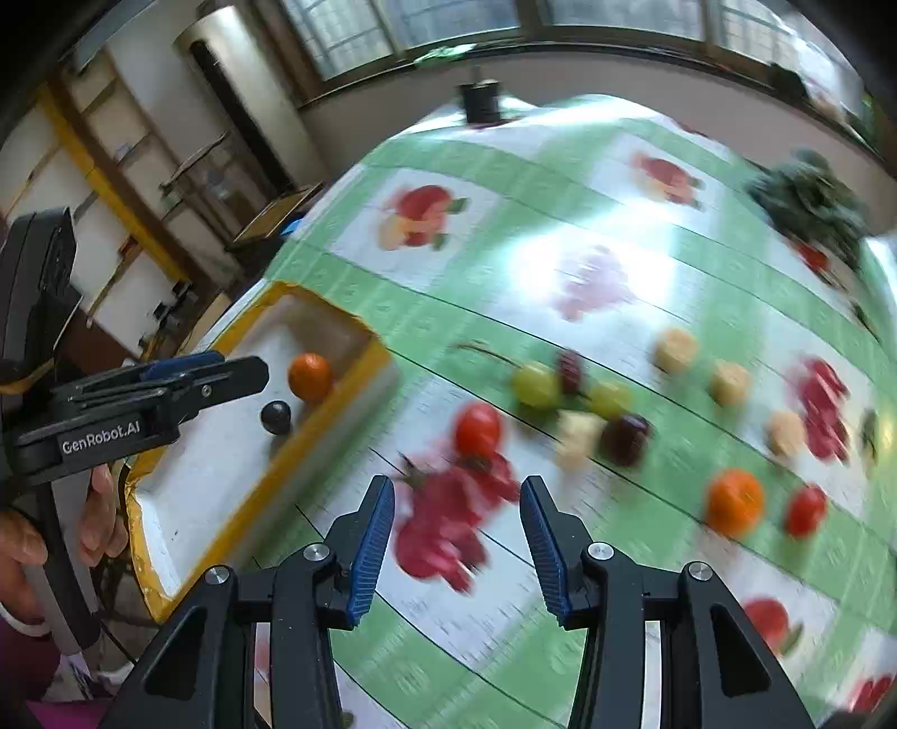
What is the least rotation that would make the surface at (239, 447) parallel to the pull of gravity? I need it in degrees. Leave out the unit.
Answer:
89
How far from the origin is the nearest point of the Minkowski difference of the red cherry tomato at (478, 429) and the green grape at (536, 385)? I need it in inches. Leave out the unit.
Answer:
0.6
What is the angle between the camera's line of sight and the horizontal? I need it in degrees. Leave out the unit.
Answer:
52
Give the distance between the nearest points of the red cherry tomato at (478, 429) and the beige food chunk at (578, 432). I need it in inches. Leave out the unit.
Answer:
1.3
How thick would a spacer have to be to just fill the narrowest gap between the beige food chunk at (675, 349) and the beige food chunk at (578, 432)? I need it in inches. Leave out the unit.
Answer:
2.5
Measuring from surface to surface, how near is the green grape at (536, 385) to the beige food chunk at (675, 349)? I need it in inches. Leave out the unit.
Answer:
2.7
